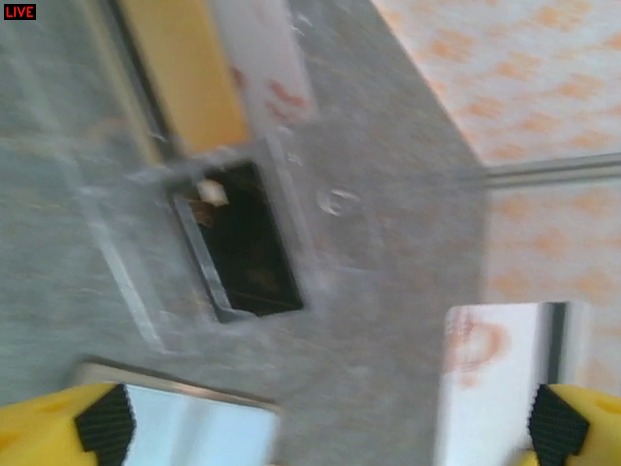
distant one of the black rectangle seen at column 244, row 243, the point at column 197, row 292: the point at column 197, row 292
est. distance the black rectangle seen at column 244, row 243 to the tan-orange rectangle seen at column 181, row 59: 9.4 centimetres
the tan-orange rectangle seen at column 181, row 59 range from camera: 21.1 centimetres
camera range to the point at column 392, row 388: 48.0 centimetres
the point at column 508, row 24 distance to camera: 50.7 centimetres
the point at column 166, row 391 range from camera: 26.0 centimetres
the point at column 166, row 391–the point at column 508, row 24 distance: 51.4 centimetres
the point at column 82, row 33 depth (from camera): 23.2 centimetres
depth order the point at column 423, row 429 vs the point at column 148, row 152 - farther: the point at column 423, row 429
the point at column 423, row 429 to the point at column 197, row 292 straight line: 38.8 centimetres
